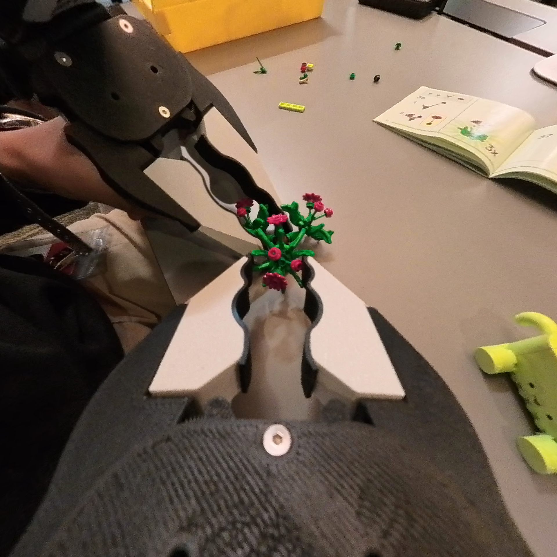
The distance from the camera to the surface at x=531, y=506 comes out to 4.8 in.
The distance from the camera to the surface at x=405, y=41 comes out to 14.4 in.
The distance from the camera to the surface at x=97, y=514 comes out to 1.6 in.
The distance from the camera to the surface at x=202, y=143 comes out to 6.0 in.
The distance from the camera to the surface at x=195, y=267 comes out to 7.5 in.
The distance from the camera to the surface at x=417, y=267 comes out to 7.4 in.
The surface at x=29, y=365 lies at roughly 5.4 in from the camera.
Between the surface at x=97, y=514 and the surface at x=29, y=365, the distance is 5.9 in.
